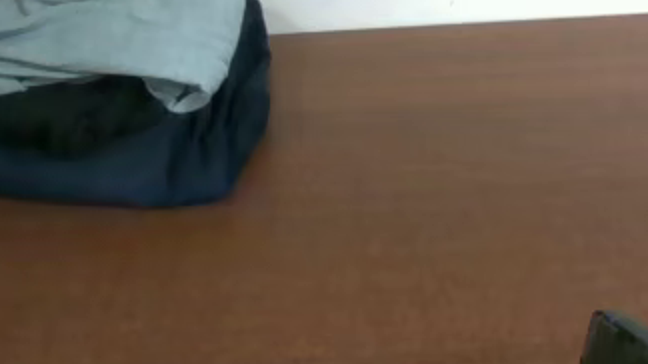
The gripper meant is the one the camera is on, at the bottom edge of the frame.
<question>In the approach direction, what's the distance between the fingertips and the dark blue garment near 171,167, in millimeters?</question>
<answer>The dark blue garment: 272 millimetres.</answer>
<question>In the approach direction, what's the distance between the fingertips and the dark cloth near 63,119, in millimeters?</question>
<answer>The dark cloth near 63,119: 295 millimetres.</answer>
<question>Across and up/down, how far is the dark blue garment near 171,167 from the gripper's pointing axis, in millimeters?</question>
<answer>Move 62 millimetres left and 128 millimetres down.</answer>
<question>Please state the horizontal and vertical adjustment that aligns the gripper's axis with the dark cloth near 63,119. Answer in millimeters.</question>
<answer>You'd move 132 millimetres left and 107 millimetres down.</answer>
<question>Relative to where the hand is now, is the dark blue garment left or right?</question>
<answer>Left, I think.</answer>
